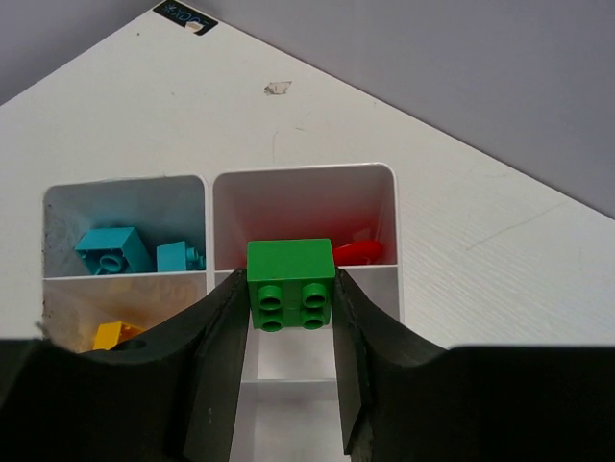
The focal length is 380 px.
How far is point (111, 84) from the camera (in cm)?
45.8
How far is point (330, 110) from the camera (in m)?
0.400
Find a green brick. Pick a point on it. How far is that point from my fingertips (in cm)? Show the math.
Where the fingertips would meet: at (291, 278), depth ≈ 14.9 cm
Green brick: at (291, 273), depth ≈ 13.3 cm
Forward = object depth - fingertip depth = 13.3 - 14.9 = -1.6 cm
Right of the fingertips ≈ 0.1 cm
Down from the fingertips ≈ -0.3 cm
Straight-line distance = √(forward² + right² + down²) = √((-1.6)² + 0.1² + (-0.3)²) = 1.6 cm
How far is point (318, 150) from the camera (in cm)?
37.4
